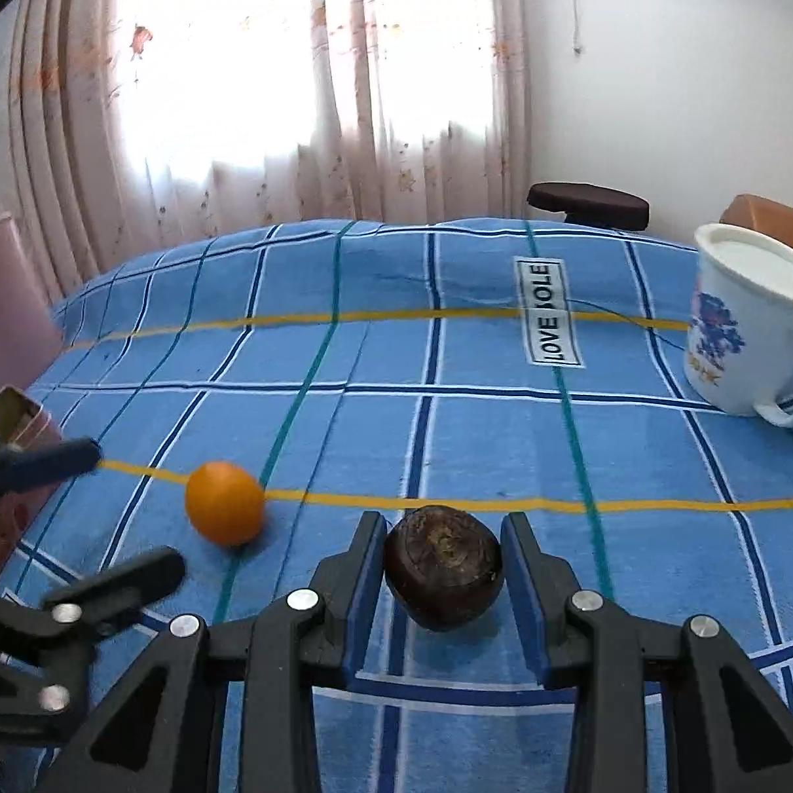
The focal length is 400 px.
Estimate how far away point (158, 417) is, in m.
0.223
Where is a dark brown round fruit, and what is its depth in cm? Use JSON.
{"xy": [441, 555], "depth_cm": 11.2}
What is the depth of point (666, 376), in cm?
23.3
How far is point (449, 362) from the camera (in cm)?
24.8
